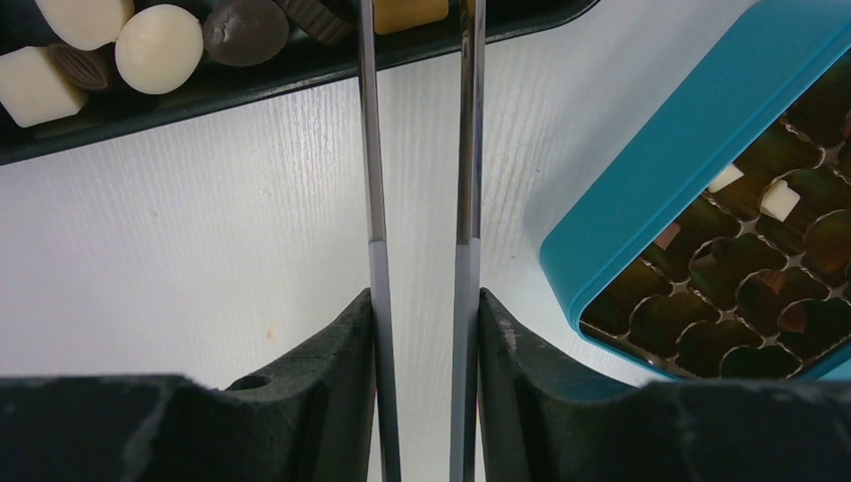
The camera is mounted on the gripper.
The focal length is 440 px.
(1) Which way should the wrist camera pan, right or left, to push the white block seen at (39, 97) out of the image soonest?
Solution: right
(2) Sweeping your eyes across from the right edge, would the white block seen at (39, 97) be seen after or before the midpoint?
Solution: after
